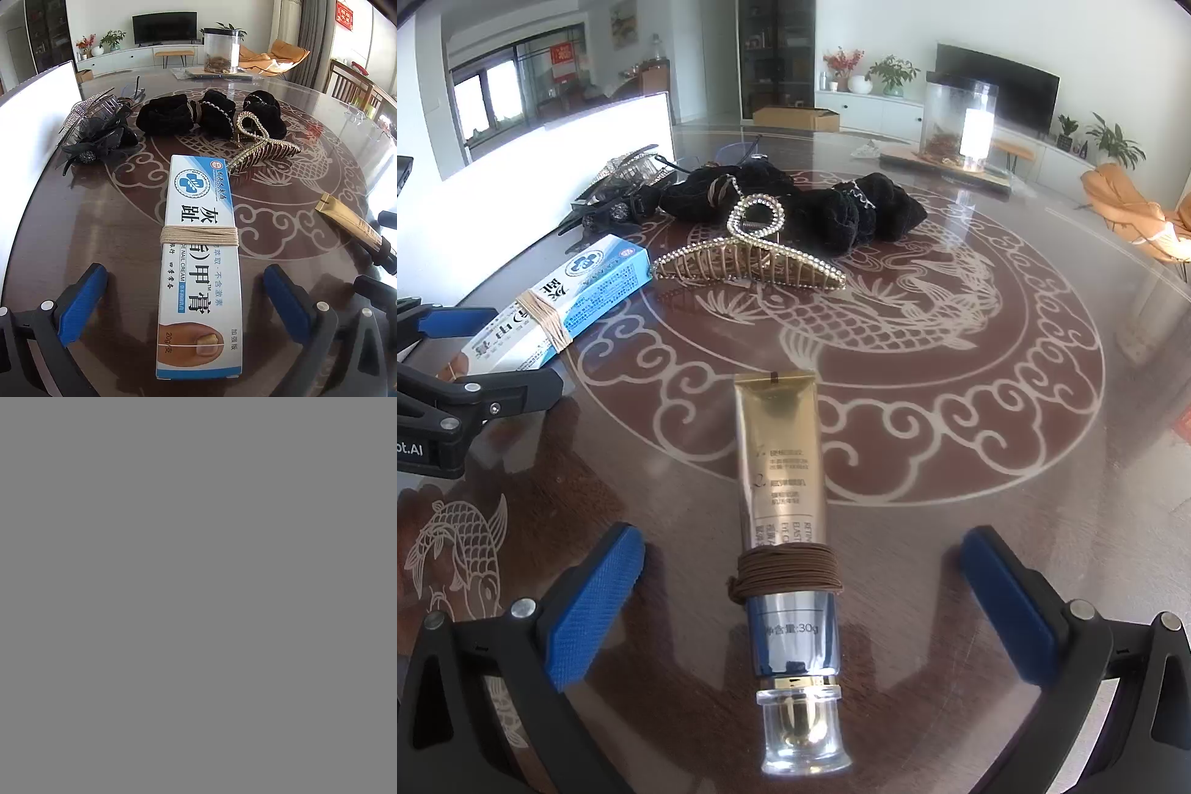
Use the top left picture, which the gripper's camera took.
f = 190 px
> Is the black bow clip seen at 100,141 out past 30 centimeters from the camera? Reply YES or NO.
NO
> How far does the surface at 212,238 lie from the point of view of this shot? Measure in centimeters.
Approximately 10.0 centimeters
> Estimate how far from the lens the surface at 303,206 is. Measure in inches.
Approximately 6.0 inches
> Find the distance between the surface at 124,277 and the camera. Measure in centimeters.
Approximately 10.6 centimeters
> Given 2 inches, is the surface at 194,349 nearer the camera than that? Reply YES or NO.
NO
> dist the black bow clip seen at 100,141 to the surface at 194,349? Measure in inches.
Approximately 7.0 inches
